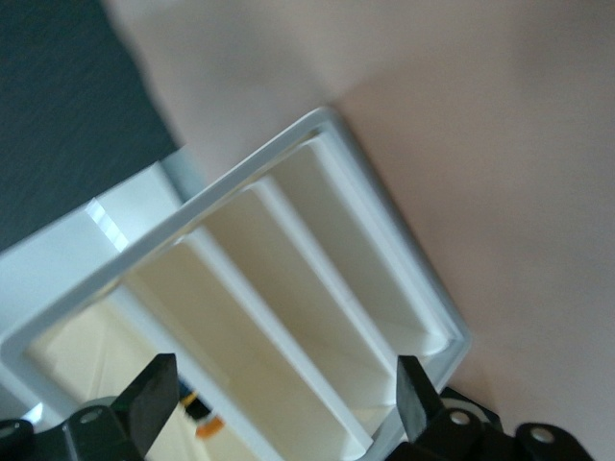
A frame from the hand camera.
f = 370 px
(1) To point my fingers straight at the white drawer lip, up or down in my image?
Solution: Up
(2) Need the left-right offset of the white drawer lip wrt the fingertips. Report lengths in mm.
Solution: Right 21 mm
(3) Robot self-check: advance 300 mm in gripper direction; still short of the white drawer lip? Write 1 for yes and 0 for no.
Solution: 0
